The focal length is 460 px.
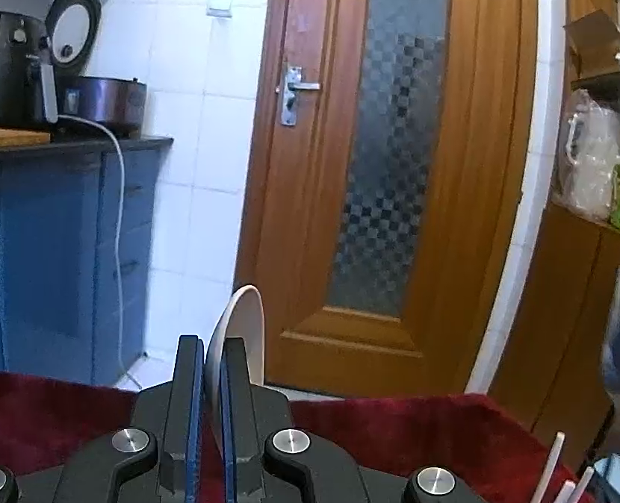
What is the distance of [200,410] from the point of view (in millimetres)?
98

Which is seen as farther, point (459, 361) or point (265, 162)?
point (459, 361)

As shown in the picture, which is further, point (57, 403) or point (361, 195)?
point (361, 195)

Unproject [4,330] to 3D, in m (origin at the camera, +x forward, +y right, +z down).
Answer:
(0.710, -0.557, 0.156)

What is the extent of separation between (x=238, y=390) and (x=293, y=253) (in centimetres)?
133.2

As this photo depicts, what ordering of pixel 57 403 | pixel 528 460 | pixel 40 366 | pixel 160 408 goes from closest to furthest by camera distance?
pixel 160 408
pixel 57 403
pixel 528 460
pixel 40 366

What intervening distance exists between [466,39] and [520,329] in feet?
2.86

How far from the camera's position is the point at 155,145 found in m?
1.27

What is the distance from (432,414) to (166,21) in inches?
52.92

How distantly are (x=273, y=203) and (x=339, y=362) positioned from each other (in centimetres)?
56.6

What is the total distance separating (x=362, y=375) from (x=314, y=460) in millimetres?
1496

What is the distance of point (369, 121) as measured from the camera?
133.0 cm

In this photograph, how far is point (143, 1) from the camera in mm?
1263

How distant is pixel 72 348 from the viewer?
100.5 cm

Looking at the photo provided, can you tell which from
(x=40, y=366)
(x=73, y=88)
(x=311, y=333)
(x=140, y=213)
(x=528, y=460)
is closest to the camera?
(x=528, y=460)

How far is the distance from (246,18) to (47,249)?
0.92 meters

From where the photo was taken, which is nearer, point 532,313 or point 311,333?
point 532,313

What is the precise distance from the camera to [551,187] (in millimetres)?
1237

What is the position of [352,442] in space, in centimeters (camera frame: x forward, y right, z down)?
(40.9, 4.5, 17.8)

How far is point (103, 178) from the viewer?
3.346ft

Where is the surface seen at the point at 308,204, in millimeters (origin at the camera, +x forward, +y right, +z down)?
(1391, -2, -140)

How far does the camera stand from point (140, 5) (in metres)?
1.27

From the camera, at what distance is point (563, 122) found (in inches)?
45.09
